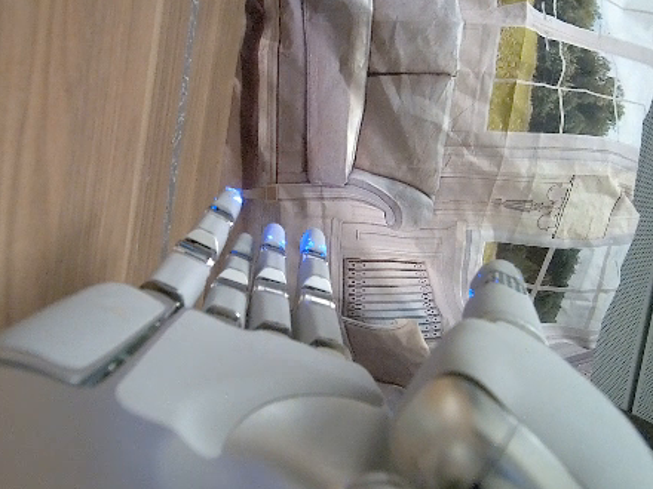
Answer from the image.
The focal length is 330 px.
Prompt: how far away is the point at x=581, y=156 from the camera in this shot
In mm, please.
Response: Looks like 599 mm.

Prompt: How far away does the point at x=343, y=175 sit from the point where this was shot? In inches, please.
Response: It's 22.5 in away.

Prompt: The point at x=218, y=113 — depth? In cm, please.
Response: I'd say 47.6 cm.

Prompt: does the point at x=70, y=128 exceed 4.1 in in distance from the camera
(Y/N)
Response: Y

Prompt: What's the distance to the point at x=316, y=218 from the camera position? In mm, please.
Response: Roughly 546 mm.

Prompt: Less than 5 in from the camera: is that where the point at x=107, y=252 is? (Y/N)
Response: N

